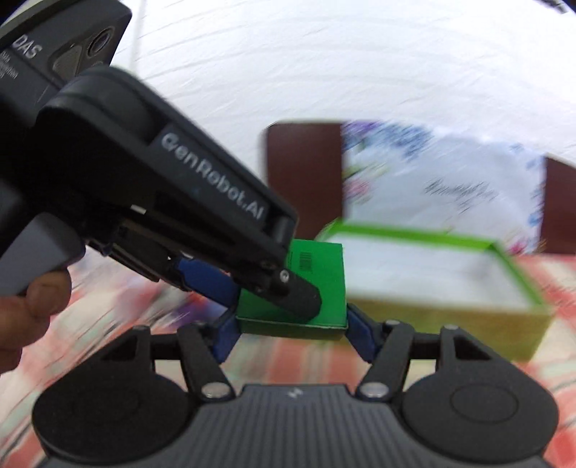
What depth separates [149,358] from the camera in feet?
0.21

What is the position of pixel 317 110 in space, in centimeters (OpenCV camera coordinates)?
(4.4, -27.1, 47.9)

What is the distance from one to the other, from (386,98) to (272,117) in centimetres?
23.3

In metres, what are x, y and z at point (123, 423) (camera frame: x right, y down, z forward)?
(-0.035, 0.036, 0.038)

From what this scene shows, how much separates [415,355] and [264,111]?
0.53 meters

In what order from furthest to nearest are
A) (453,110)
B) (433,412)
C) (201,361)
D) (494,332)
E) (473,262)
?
1. (453,110)
2. (473,262)
3. (494,332)
4. (201,361)
5. (433,412)

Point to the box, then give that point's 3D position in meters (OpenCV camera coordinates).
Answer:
[324,273], at (0.015, 0.013, 0.136)

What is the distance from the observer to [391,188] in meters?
0.48

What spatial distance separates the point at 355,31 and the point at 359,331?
1.866ft

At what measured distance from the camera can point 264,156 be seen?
0.52m

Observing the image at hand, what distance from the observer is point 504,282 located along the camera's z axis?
0.28 metres

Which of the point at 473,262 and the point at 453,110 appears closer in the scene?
the point at 473,262

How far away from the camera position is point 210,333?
0.10m

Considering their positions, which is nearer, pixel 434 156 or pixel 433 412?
pixel 433 412

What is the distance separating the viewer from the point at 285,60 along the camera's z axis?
0.45 meters

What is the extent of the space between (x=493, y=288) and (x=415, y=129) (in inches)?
12.46

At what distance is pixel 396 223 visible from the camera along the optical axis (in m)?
0.50

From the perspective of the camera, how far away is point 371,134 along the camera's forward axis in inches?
17.95
